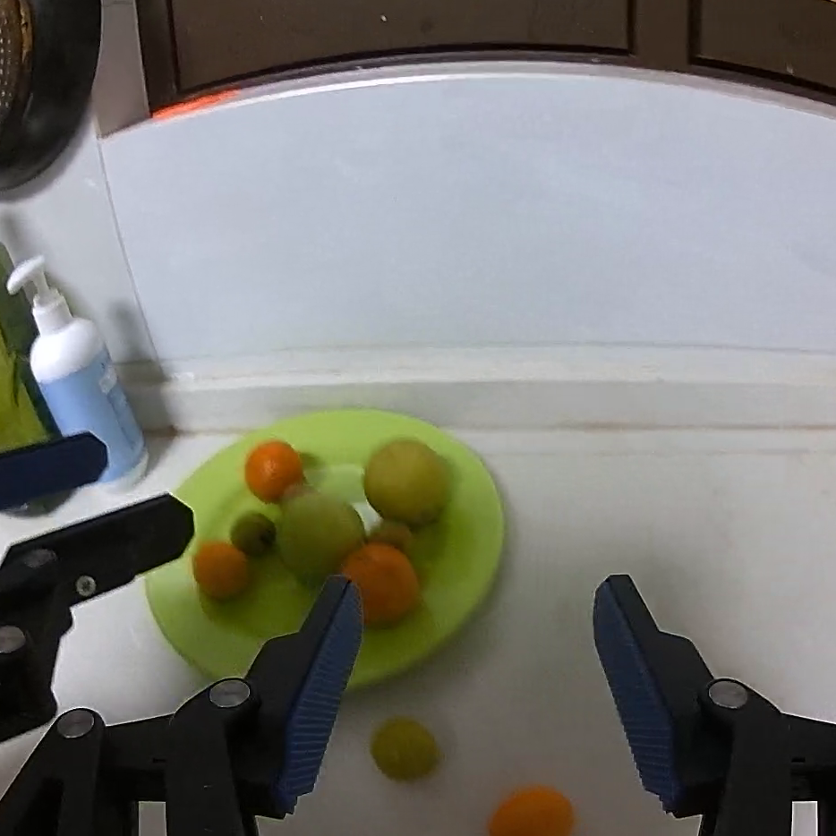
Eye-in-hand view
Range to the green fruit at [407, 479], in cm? 30.5 cm.
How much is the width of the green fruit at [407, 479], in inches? 1.9 in.
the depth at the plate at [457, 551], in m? 0.301 m.
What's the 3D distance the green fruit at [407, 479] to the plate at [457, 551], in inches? 1.9 in.
